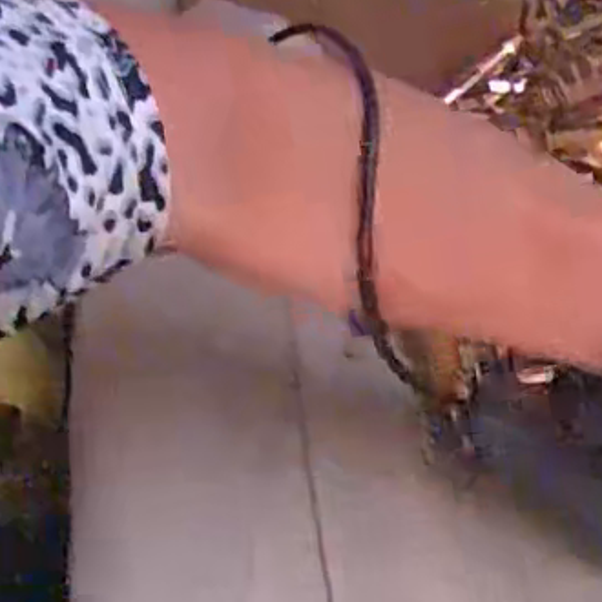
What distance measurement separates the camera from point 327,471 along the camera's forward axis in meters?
0.309

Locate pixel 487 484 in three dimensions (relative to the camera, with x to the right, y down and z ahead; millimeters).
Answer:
(55, 54, 304)

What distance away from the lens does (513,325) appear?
28.0 centimetres

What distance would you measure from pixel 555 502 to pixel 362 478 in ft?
0.187

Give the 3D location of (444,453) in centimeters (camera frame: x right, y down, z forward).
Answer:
(4.2, 4.5, 30.3)

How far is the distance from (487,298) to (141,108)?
10.2 cm

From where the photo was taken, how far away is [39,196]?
0.744 feet

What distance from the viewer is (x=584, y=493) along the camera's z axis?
298 mm

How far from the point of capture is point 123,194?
0.795 ft

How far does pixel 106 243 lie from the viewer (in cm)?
24.6

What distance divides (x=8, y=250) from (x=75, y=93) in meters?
0.039

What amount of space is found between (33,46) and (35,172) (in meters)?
0.031

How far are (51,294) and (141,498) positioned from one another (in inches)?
3.57

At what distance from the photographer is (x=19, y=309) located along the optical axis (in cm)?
25.3

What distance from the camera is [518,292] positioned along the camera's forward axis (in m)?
0.274

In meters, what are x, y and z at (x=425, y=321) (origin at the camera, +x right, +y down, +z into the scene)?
(0.034, 0.006, 0.280)

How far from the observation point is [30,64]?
0.232m
